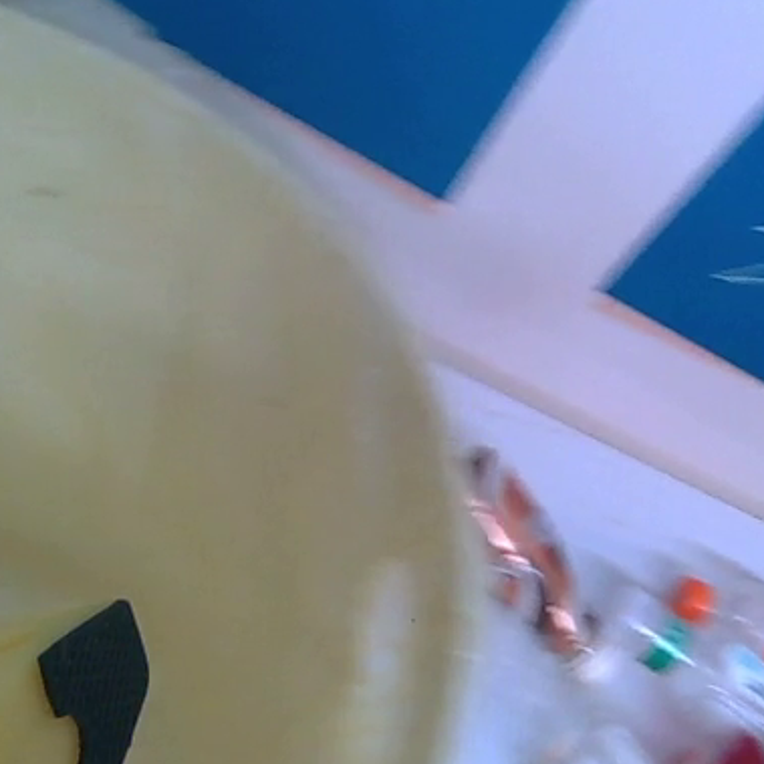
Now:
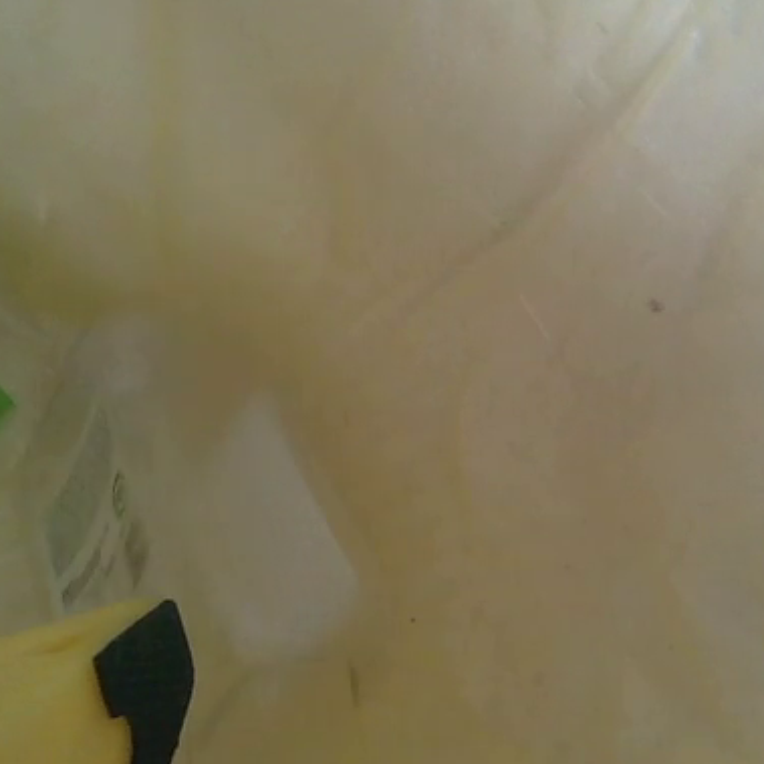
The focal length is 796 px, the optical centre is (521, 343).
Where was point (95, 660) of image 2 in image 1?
on the gripper
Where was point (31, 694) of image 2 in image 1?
on the gripper
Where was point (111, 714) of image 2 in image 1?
on the gripper
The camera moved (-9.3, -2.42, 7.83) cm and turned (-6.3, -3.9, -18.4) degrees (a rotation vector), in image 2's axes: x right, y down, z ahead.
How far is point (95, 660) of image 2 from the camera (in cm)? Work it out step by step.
In image 1: it moves with the camera, so can't triangulate
Depth ≈ 7.6 cm
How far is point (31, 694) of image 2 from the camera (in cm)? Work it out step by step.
In image 1: it moves with the camera, so can't triangulate
Depth ≈ 6.9 cm
